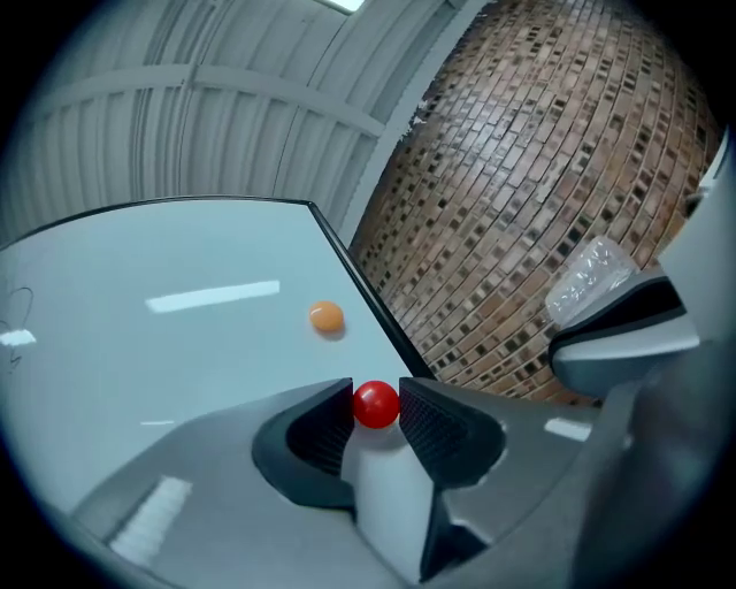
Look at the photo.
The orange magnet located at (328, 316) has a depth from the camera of 14.2 cm.
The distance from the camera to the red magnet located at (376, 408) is 9.6 cm.
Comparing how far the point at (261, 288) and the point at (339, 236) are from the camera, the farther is the point at (339, 236).
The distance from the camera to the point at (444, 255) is 77.6 cm.
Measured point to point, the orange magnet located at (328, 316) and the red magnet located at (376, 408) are 8.0 cm apart.
